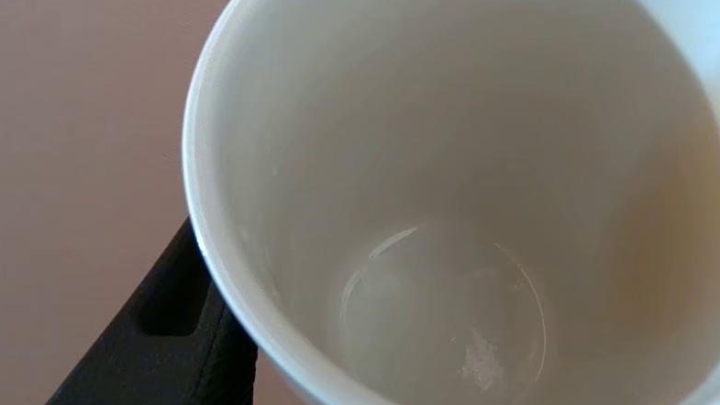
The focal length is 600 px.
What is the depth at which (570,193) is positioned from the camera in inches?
5.64

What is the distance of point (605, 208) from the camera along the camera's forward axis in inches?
5.31

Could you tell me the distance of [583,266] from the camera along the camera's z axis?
0.145m

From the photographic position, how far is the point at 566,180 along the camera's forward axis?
14.1cm

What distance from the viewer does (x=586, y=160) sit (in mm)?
133

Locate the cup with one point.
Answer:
[468,127]

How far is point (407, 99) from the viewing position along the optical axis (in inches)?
5.25

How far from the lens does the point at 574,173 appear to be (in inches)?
5.44
